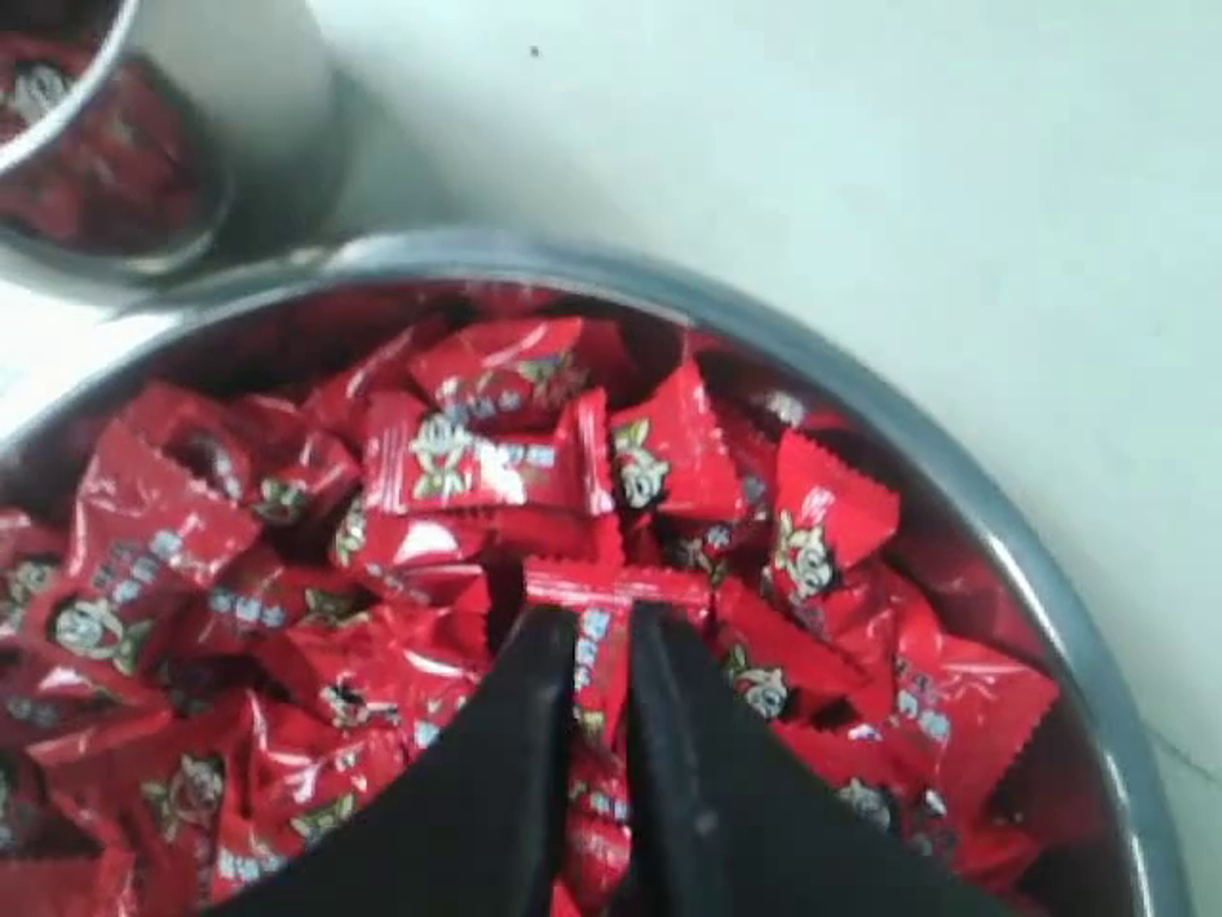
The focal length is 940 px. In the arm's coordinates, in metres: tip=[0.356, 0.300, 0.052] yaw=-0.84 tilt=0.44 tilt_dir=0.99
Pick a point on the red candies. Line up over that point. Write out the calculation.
Red candies: pixel (487, 461)
Going straight down, the gripper lands at: (623, 628)
Error right in the image: about -0.024 m
Error up in the image: about 0.027 m
Image right, in the arm's axes = (cos(yaw), sin(yaw)) = (cos(-0.84), sin(-0.84)) = (0.667, -0.745)
Image up, in the arm's axes = (-sin(yaw), cos(yaw)) = (0.745, 0.667)
Move = error right * image right + error up * image up = -0.024 * (0.667, -0.745) + 0.027 * (0.745, 0.667) = (0.004, 0.036) m
Goal = tip + move = (0.356, 0.300) + (0.004, 0.036) = (0.360, 0.336) m
Distance to move = sqrt(0.004^2 + 0.036^2) = 0.036 m
Lined up already (within 0.02 m)? 0.036 >= 0.02, so no
